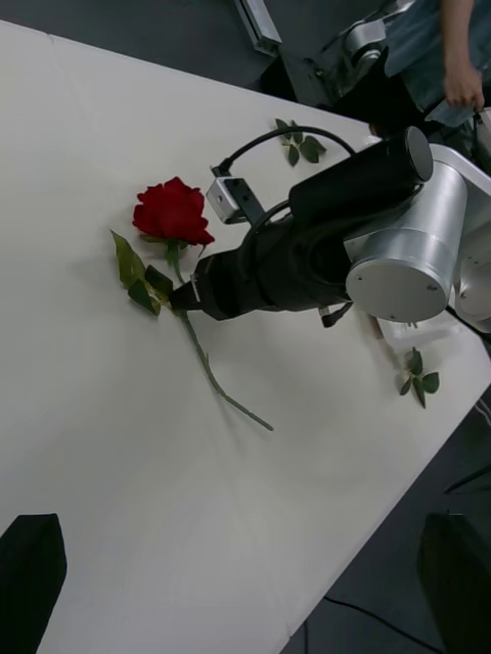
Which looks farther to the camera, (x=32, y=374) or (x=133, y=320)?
(x=133, y=320)

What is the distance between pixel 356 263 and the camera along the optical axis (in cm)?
27.9

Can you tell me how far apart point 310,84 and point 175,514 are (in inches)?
97.44

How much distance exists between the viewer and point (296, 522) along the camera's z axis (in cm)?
46.3

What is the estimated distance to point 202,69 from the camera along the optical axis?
195.4cm

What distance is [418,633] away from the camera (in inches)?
66.87

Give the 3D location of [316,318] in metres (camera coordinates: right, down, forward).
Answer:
(0.112, -0.014, 0.616)

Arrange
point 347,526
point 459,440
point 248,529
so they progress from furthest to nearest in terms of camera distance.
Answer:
point 459,440 → point 347,526 → point 248,529

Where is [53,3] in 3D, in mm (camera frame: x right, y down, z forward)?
(-716, -1226, 1500)

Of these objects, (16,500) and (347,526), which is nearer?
(16,500)

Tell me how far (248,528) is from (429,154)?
0.38 m

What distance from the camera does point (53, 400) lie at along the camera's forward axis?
0.34 metres

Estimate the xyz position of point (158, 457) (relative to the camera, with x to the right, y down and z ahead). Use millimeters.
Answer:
(-82, 125, 385)

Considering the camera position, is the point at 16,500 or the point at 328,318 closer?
the point at 16,500

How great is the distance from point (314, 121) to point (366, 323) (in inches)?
17.84

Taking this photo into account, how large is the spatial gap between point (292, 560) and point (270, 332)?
272 mm

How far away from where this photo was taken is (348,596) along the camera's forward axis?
60.23 inches

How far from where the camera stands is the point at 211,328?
18.88 inches

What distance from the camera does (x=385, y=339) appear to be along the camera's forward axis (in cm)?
72.3

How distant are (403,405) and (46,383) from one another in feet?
1.88

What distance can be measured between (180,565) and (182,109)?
1.900ft

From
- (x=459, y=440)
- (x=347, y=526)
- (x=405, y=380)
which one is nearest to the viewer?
(x=347, y=526)

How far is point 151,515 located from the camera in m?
0.36
